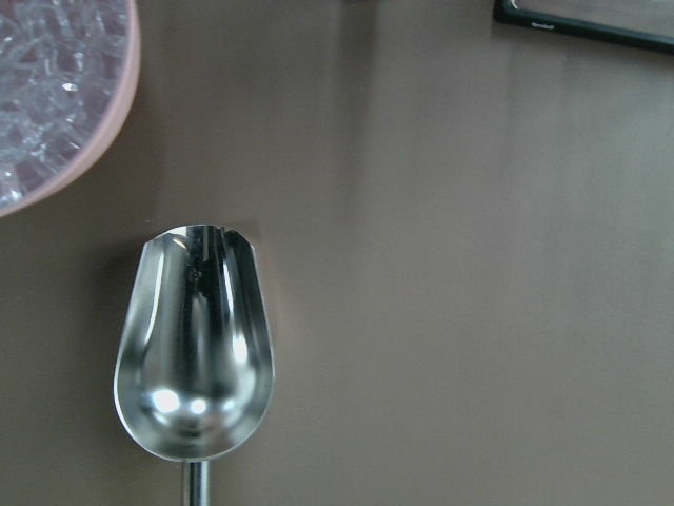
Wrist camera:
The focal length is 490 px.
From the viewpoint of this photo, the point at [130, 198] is 32.5 cm away.
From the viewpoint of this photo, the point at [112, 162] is 32.3 cm away.
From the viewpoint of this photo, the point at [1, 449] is 32.7 cm away.
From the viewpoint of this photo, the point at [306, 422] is 34.8 cm away.
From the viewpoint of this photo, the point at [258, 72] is 32.7 cm away.
